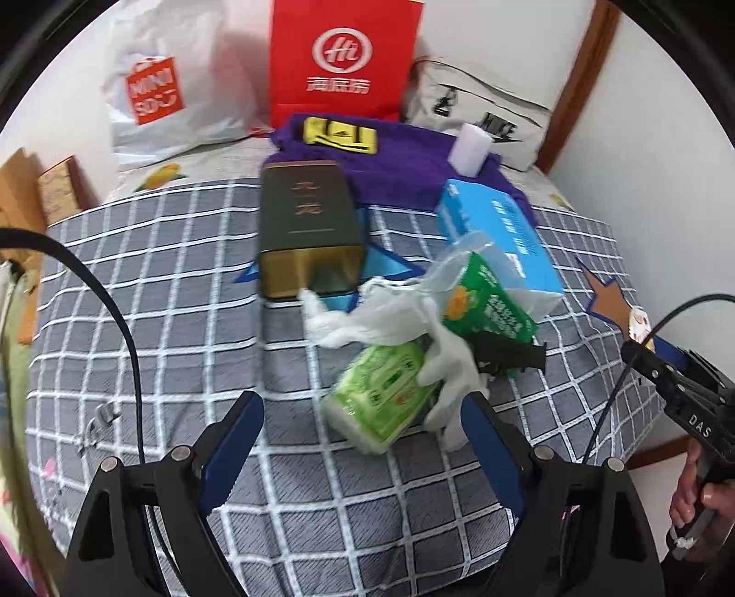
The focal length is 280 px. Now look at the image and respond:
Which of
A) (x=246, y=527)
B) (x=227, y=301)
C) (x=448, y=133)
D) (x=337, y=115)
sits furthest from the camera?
(x=448, y=133)

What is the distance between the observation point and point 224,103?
28.5 cm

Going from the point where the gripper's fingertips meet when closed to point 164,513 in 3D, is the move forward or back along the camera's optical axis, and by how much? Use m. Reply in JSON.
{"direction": "back", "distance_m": 0.088}

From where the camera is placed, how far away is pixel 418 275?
0.861ft

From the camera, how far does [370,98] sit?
0.36m

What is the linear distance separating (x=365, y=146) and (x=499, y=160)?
23.4 cm

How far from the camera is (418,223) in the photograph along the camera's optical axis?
0.31 meters

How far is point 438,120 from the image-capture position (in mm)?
396

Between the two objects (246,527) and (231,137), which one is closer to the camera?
(246,527)

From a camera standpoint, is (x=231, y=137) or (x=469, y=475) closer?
(x=469, y=475)

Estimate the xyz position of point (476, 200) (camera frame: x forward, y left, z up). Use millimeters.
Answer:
(260, -119, 124)

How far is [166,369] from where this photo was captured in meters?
0.18

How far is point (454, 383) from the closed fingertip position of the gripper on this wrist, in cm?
5.8

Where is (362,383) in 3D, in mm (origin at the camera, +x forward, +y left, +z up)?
(177, 0, -41)

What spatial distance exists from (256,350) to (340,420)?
7.9cm

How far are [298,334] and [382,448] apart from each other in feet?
0.35

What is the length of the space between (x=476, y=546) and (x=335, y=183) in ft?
1.04

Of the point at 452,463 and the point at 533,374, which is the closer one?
the point at 452,463

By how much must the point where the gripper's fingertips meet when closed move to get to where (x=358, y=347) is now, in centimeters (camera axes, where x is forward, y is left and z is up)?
(8.4, 0.3, 1.3)

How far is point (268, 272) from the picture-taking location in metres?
0.20

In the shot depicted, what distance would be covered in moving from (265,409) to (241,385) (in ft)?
0.08

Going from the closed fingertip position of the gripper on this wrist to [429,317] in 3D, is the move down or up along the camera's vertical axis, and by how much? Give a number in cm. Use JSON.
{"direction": "up", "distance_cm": 3.6}

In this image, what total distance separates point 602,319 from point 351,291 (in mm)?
342

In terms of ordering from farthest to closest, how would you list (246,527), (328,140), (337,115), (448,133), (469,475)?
(448,133)
(337,115)
(328,140)
(469,475)
(246,527)

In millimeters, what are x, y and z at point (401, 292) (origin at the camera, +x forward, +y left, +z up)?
(172, -24, 16)

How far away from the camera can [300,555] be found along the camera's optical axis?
0.13m

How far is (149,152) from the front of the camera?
29.0cm
